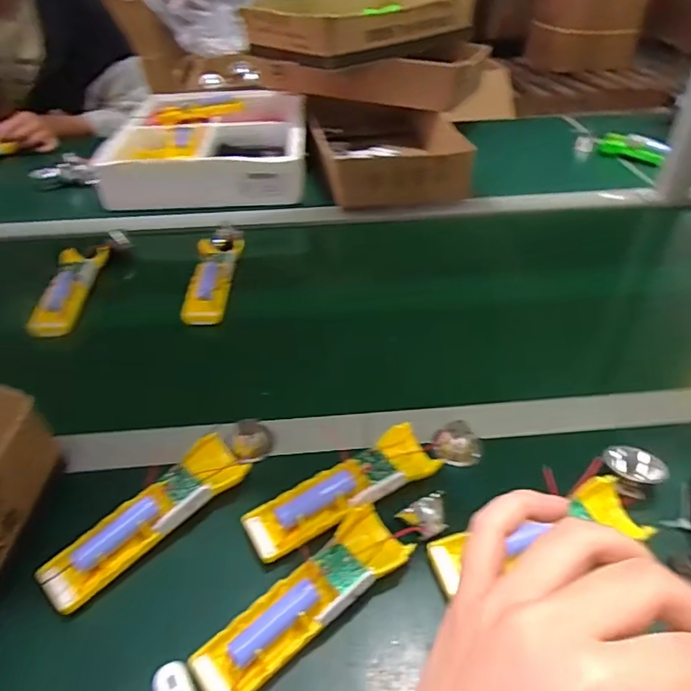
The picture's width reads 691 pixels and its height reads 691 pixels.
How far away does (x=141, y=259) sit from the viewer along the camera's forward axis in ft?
2.577

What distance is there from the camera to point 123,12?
7.183ft

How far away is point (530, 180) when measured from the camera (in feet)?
3.520

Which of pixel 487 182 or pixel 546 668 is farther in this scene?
pixel 487 182

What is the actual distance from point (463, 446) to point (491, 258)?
64.2 cm

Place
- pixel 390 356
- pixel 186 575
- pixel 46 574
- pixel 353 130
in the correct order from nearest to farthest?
1. pixel 46 574
2. pixel 186 575
3. pixel 390 356
4. pixel 353 130

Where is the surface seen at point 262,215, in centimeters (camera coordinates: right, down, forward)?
(-12.3, -19.2, 81.1)

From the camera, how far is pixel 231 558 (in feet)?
1.643

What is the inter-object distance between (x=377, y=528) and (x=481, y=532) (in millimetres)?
248

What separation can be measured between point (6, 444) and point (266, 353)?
43.2 centimetres

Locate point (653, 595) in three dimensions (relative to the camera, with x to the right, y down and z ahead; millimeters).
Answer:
(91, 74, 162)

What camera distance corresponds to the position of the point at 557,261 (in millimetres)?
1048

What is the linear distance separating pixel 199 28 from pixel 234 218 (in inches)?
33.77

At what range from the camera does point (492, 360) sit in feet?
3.492

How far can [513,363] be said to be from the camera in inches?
42.29

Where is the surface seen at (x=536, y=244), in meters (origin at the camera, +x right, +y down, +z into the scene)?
(0.364, -0.192, 1.047)

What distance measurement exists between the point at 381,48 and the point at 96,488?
811 mm

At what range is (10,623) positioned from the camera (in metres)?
0.376

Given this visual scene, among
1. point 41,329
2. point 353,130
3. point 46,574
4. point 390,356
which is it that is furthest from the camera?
point 353,130

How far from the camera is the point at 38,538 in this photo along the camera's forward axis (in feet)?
1.410

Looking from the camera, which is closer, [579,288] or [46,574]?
[46,574]

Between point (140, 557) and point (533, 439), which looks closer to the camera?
point (140, 557)

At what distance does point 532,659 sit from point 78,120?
137.6cm
